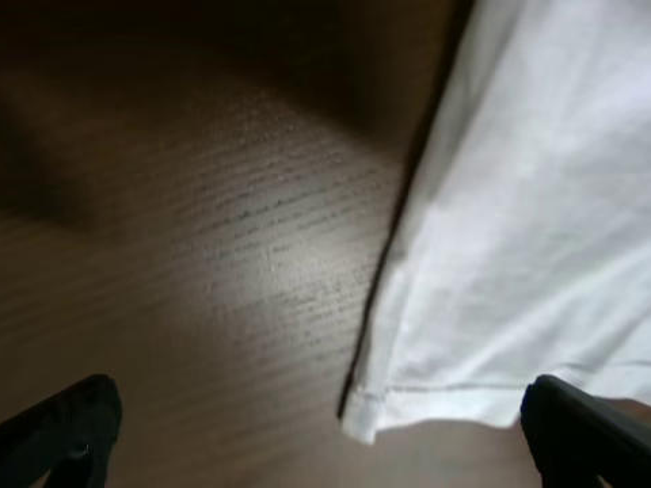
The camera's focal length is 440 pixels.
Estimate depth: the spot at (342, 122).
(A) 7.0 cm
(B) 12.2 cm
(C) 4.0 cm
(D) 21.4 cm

B

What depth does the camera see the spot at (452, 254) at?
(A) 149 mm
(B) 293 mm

A

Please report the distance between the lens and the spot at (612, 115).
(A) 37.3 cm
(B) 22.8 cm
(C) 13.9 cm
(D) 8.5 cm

C

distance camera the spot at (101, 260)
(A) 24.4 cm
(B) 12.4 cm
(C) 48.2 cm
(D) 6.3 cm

B

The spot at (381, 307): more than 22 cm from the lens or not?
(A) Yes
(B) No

B

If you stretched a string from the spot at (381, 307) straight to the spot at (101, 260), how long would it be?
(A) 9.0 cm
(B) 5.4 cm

A

